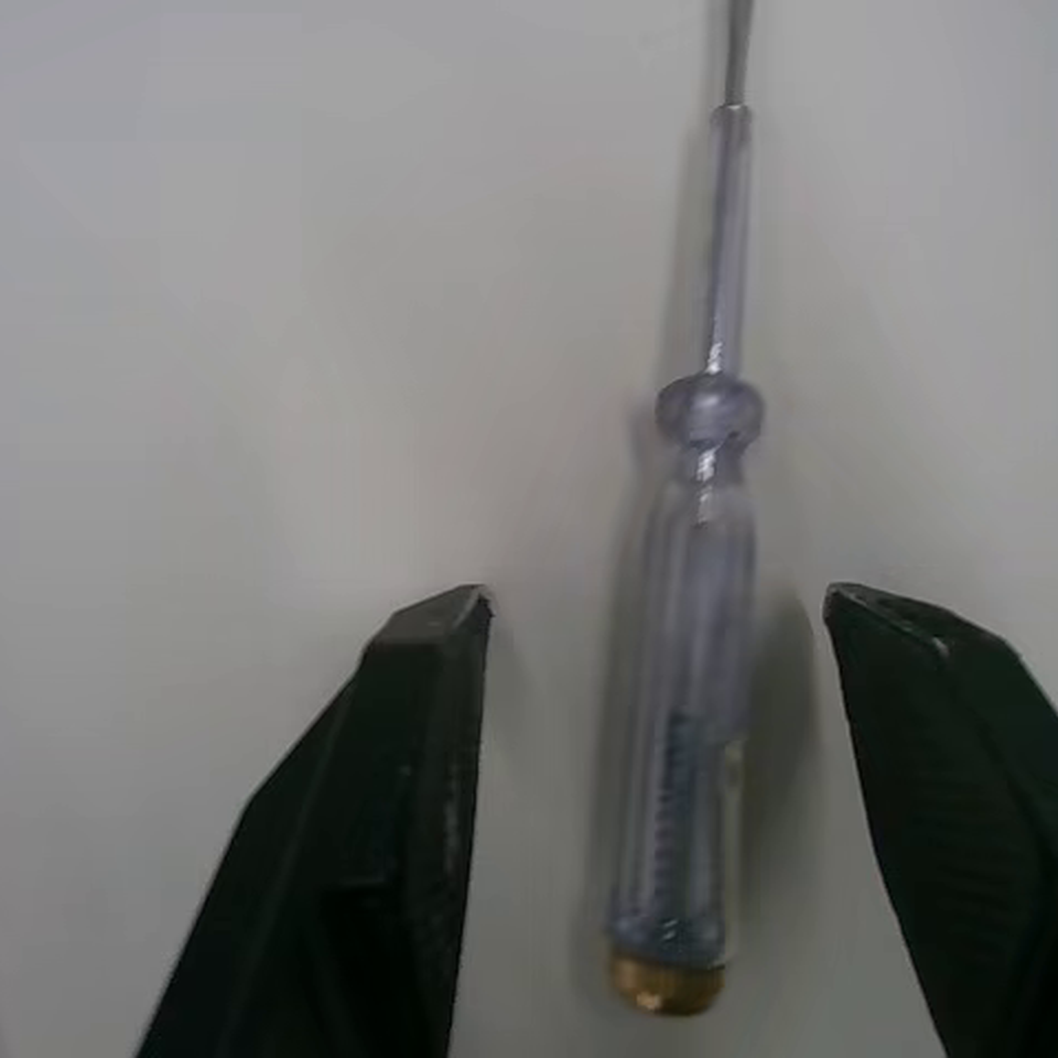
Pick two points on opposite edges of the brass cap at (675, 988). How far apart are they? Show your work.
Actual span ≈ 1.1 cm
Endpoints: (612, 978), (716, 996)
Apparent span = √((716 - 612)² + (996 - 978)²) = 106 px
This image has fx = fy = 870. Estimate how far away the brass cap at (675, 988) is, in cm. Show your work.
Distance = focal length · actual span / apparent span = 870 · 1.1 / 106 = 9.0 cm
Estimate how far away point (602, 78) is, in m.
0.117
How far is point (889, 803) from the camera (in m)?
0.087
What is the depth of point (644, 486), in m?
0.110
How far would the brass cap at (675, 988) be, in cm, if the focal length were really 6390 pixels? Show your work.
Distance = focal length · actual span / apparent span = 6390 · 1.1 / 106 = 66.3 cm
